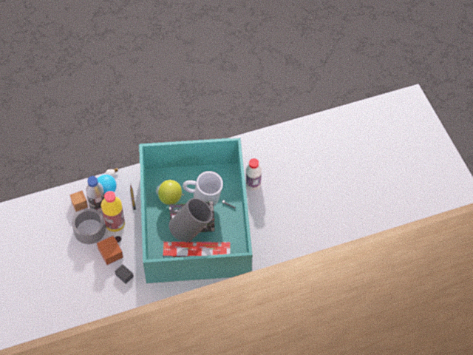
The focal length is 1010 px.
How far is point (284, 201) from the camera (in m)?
3.02
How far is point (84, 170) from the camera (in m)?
4.03
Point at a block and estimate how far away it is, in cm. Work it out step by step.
Position in the image: (78, 200)
Endpoints: (76, 192), (82, 209)
Size in the image = √((82 − 76)² + (209 − 192)²) = 18 px
Physical size ≈ 5.2 cm
Depth = focal length × physical size / size in the image = 1010 × 5.2 / 18 = 291.8 cm
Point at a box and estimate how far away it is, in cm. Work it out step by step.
Position in the image: (194, 248)
Endpoints: (163, 249), (230, 249)
Size in the image = 230 − 163 = 67 px
Physical size ≈ 18.9 cm
Depth = focal length × physical size / size in the image = 1010 × 18.9 / 67 = 284.9 cm
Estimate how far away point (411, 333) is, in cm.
299.4
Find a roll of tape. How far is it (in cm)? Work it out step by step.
Position in the image: (85, 217)
Endpoints: (85, 208), (92, 243)
Size in the image = √((92 − 85)² + (243 − 208)²) = 36 px
Physical size ≈ 10.5 cm
Depth = focal length × physical size / size in the image = 1010 × 10.5 / 36 = 294.6 cm
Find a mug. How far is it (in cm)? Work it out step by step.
Position in the image: (206, 187)
Endpoints: (198, 198), (209, 172)
Size in the image = √((209 − 198)² + (198 − 172)²) = 28 px
Physical size ≈ 8.2 cm
Depth = focal length × physical size / size in the image = 1010 × 8.2 / 28 = 295.8 cm
